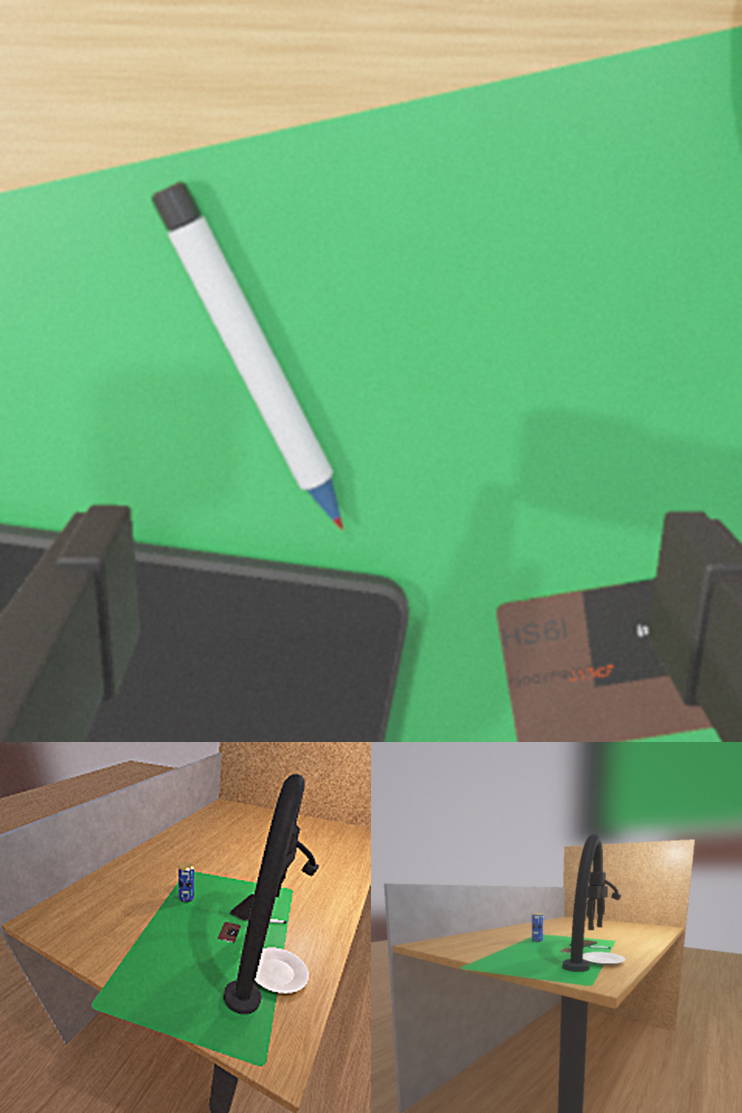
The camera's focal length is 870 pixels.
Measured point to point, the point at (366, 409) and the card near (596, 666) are 4.1 inches apart.
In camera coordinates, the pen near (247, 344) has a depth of 8.4 inches.
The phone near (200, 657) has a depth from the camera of 9.6 inches.
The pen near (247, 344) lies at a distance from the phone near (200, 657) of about 3.7 inches.
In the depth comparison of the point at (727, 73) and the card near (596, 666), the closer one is the point at (727, 73).
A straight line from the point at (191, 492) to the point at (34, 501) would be 1.7 inches long.
